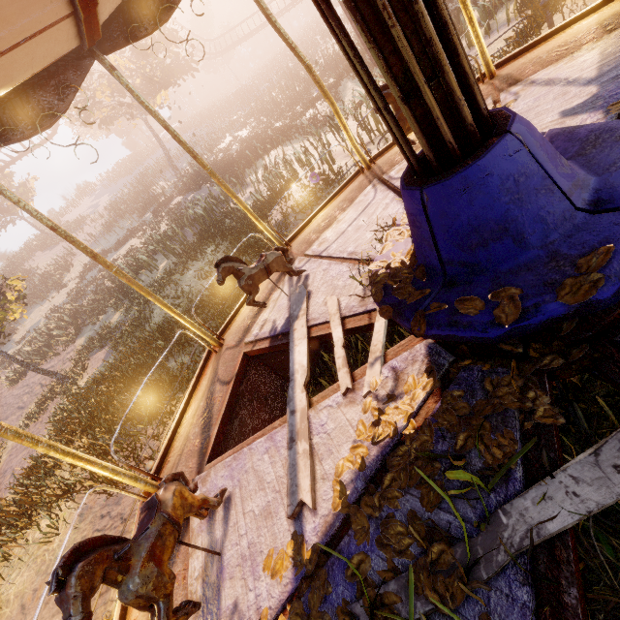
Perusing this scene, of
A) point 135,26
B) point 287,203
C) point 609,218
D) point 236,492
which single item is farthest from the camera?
point 287,203

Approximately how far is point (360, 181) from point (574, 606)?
5.01m

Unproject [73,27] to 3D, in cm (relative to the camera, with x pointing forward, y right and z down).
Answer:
(307, -234, -279)

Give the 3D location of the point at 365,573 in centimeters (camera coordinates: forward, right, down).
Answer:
(157, 28, 133)

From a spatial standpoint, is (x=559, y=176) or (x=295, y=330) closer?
(x=559, y=176)

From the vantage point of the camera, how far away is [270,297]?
470 cm

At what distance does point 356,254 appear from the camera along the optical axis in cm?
377

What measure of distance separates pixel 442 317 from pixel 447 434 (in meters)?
0.69

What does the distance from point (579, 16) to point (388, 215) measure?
300cm

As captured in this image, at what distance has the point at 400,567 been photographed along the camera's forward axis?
1507 mm

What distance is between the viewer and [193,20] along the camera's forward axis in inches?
1870

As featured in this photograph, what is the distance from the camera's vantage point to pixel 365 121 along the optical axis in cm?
1107

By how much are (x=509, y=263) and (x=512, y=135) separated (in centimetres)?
57

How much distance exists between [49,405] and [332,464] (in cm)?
1554

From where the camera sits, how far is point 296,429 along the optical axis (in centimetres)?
249

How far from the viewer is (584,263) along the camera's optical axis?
1.27m

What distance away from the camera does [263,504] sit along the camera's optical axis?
7.58 feet

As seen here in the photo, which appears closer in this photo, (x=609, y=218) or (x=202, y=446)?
(x=609, y=218)

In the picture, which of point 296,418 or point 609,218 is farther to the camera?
point 296,418

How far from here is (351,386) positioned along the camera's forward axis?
240 centimetres

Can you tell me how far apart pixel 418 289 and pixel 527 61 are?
4012 mm

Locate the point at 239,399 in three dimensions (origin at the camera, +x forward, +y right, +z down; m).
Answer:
(3.96, -0.90, 1.14)

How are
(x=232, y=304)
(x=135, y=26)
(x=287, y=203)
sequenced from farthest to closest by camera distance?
(x=287, y=203), (x=232, y=304), (x=135, y=26)
